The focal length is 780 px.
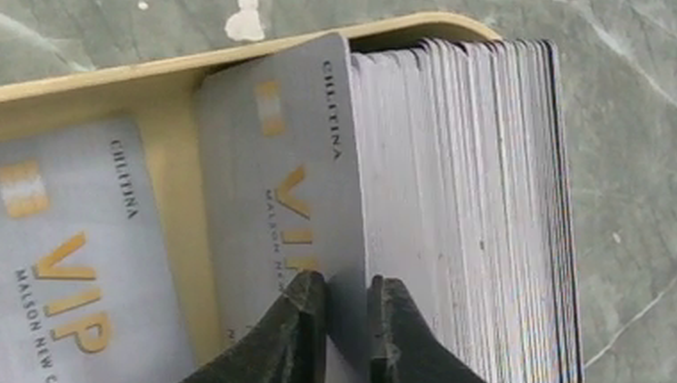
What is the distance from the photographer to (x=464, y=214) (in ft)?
0.514

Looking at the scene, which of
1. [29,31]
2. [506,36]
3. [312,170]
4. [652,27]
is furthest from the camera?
[652,27]

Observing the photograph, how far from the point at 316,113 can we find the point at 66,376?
0.277 feet

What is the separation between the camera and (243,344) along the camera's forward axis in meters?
0.106

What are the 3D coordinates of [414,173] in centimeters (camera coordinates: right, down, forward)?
(1.5, -0.4, 15.3)

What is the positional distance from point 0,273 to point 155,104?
5.0 cm

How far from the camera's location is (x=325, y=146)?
0.146 m

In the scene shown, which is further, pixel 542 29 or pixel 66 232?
pixel 542 29

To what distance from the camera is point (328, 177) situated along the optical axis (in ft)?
0.476

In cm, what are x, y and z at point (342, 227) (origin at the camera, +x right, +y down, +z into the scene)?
(0.1, 0.7, 14.3)

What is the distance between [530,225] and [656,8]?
0.183 m

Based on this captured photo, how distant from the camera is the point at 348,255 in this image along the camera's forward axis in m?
0.142

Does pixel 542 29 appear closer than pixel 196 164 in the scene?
No

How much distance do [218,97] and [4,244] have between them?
0.183 ft

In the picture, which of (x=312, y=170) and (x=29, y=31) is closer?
(x=312, y=170)

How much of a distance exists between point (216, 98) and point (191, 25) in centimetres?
2.5

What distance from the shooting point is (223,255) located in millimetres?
186

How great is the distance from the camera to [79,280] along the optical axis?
6.93 inches

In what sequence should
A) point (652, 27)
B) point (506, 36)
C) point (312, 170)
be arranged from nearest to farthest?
point (312, 170), point (506, 36), point (652, 27)

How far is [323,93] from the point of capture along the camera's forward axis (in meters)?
0.145

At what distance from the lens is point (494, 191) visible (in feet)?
0.521

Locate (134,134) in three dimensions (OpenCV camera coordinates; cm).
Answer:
(-4.7, -1.3, 18.2)

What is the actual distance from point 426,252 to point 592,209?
5.85 inches
